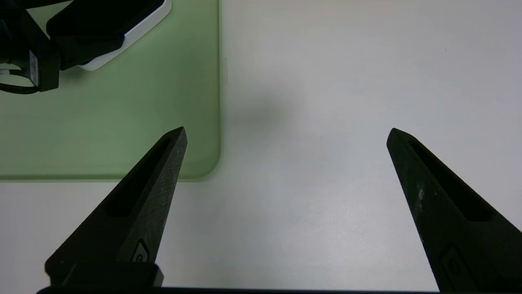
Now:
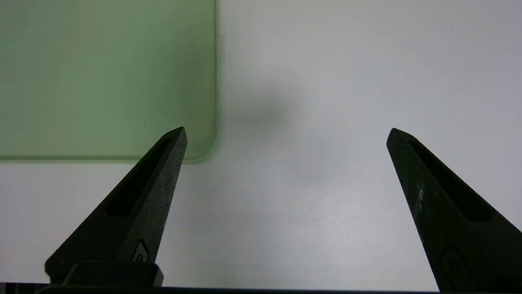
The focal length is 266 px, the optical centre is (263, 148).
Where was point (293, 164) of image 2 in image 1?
[295, 182]
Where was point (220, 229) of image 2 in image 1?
[224, 245]
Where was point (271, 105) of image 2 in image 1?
[273, 124]
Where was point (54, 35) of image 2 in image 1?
hidden
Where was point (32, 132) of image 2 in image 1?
[42, 152]
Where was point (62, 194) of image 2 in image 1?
[70, 211]
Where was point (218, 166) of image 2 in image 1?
[222, 183]
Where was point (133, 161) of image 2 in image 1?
hidden
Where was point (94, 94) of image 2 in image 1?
[101, 115]
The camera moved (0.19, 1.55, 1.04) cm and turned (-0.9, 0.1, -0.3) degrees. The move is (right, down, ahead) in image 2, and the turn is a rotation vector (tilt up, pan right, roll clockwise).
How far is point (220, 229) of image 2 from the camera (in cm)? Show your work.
In image 1: (224, 245)
Lens distortion: small
Without the rotation = (224, 245) rotated by (0.9, -0.1, 0.3) degrees = (223, 240)
Parallax in y = 240 - 229 = 11 px
Pixels from centre = 240 - 148 = 92 px
Depth = (focal length × move down - pixels from centre × move ahead) / parallax = (266 × 1.55 - 92 × 1.04) / 11 = (412.3 - 95.68) / 11 = 316.62 / 11 = 28.8 cm
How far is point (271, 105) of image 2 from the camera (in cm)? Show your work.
In image 1: (273, 124)
Lens distortion: small
Without the rotation = (273, 124) rotated by (0.9, -0.1, 0.3) degrees = (273, 120)
Parallax in y = 120 - 105 = 15 px
Pixels from centre = 120 - 148 = -28 px
Depth = (focal length × move down - pixels from centre × move ahead) / parallax = (266 × 1.55 - (-28) × 1.04) / 15 = (412.3 - (-29.12)) / 15 = 441.42 / 15 = 29.4 cm
